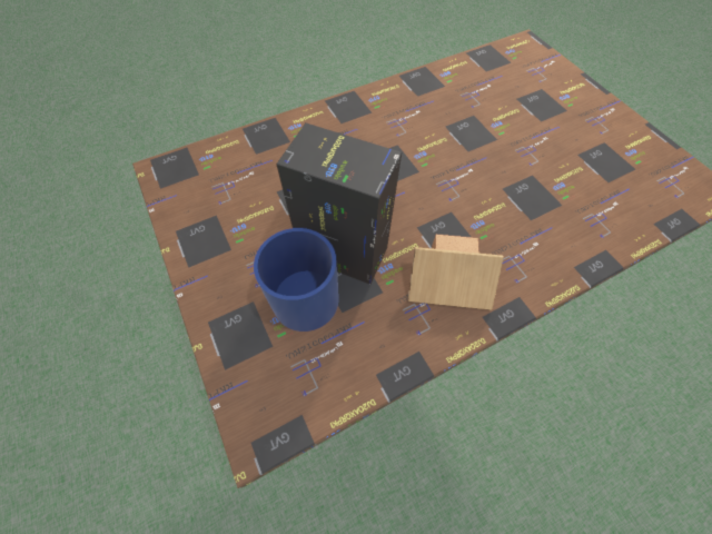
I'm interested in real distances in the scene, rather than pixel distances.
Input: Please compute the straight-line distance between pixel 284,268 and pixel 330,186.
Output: 0.17 m
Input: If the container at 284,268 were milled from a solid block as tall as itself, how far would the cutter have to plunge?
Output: 0.10 m
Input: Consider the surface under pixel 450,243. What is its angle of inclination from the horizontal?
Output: 0°
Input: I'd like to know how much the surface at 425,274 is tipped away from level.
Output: 47°
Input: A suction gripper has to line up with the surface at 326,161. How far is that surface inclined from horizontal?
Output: 0°
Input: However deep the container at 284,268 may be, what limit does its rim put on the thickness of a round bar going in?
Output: 0.08 m
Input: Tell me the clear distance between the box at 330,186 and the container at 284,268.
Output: 0.01 m
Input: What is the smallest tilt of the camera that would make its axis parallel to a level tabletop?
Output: 62°
